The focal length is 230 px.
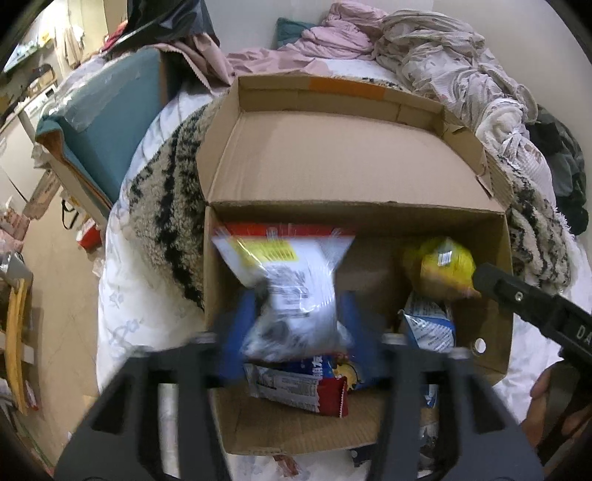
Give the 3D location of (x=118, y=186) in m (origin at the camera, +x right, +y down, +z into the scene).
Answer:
(-0.340, -0.097, 0.326)

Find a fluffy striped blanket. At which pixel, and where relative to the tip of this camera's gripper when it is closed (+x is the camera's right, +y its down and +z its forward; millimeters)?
(166, 207), offset (-137, -67, 80)

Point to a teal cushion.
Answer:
(107, 110)

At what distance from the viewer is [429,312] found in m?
0.186

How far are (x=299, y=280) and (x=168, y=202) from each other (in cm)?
17.9

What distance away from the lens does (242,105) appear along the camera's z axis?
240 mm

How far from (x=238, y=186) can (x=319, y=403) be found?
7.32 inches

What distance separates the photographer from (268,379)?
0.605 ft

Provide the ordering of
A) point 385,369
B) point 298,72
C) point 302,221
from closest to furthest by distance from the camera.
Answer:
point 385,369, point 302,221, point 298,72

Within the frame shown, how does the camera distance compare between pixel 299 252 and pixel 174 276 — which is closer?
pixel 299 252

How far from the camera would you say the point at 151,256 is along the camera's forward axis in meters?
0.202

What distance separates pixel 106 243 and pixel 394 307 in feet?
1.464

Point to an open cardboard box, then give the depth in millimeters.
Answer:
[333, 155], 180 millimeters

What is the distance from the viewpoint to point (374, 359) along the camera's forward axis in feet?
0.217

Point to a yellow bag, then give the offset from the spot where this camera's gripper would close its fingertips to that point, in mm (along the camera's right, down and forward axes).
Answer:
(440,266), offset (142, -5, 63)

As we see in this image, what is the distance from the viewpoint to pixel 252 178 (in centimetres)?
15.3

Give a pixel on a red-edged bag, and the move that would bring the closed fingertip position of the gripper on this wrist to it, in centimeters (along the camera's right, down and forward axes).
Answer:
(296, 388), offset (-0.1, 9.9, 3.9)

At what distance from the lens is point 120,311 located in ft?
0.745

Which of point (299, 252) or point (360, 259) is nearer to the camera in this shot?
point (299, 252)

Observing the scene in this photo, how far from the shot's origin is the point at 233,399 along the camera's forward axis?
5.93 inches

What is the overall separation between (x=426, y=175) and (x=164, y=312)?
324 mm

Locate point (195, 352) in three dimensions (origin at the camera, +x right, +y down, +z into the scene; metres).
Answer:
(-0.036, 0.041, 0.067)
